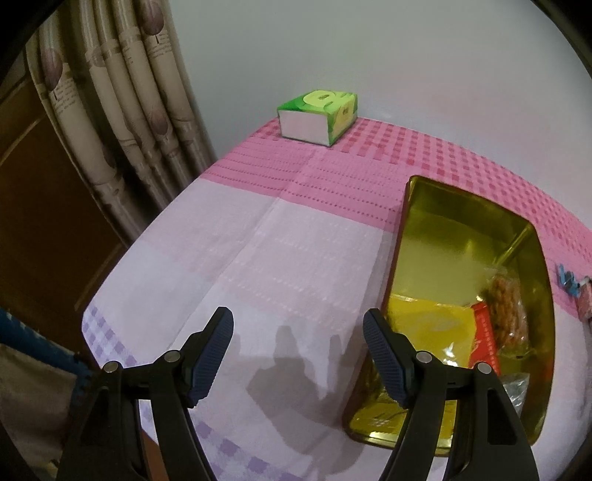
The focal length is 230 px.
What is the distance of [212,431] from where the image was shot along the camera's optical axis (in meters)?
0.127

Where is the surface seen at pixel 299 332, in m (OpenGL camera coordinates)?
(0.002, -0.066, -0.175)

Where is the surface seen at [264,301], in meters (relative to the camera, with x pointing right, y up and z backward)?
(-0.028, -0.044, -0.194)

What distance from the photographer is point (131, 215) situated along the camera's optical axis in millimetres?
567

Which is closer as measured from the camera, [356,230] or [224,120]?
[356,230]

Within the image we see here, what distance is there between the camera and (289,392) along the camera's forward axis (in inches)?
5.76

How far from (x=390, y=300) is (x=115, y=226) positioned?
73.9cm

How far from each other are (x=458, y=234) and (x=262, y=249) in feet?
0.717

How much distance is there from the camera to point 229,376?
156 mm

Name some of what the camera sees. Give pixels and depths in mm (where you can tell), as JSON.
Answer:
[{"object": "gold-lined tin box", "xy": [414, 229], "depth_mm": 220}, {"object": "red packet", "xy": [485, 340]}, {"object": "green tissue box", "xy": [318, 114], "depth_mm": 298}, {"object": "yellow packet", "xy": [429, 326], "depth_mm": 125}]

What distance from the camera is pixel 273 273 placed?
21.0cm

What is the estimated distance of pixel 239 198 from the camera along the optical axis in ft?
0.911

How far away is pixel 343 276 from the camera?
20.1cm

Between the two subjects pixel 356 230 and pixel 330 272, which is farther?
pixel 356 230

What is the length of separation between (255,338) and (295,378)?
0.046 meters

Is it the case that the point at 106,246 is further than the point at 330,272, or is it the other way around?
the point at 106,246

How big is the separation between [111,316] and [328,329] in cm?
23.9

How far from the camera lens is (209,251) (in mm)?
232
